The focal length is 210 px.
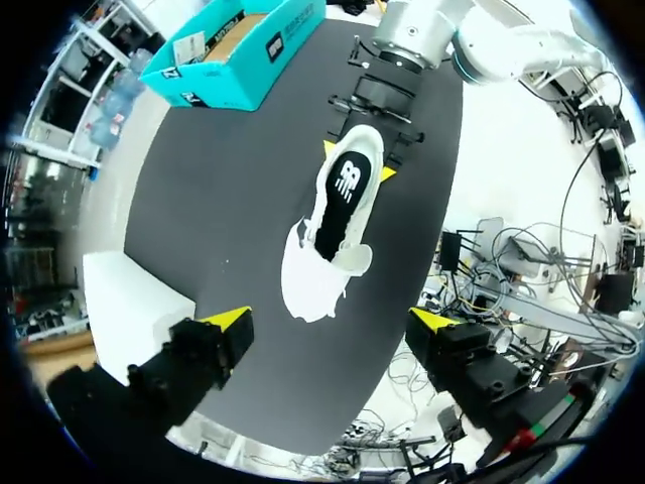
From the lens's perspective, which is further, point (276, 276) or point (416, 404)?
point (416, 404)

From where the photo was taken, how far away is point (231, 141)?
1.183ft

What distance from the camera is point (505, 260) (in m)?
0.753

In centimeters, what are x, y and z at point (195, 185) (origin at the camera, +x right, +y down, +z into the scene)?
(-26.8, -10.7, 36.4)

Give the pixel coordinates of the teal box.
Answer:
(233, 62)

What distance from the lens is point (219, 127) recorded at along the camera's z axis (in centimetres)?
36.2

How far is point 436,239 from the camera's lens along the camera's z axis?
0.346m

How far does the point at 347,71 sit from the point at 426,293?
39.41 inches

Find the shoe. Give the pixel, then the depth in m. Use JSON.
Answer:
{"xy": [333, 232], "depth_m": 0.320}

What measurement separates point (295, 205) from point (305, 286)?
0.141 meters

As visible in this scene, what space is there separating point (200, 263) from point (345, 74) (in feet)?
1.611

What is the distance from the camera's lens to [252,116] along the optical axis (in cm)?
35.9

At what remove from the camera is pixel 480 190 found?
108.6 cm

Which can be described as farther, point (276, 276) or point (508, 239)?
point (508, 239)

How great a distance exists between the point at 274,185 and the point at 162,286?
0.329 m

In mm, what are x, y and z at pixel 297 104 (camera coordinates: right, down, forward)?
(-57, -261, 355)

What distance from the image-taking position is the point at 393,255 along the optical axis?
348 mm

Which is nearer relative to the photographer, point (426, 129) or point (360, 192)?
point (360, 192)

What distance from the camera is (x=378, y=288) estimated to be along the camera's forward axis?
1.146 feet
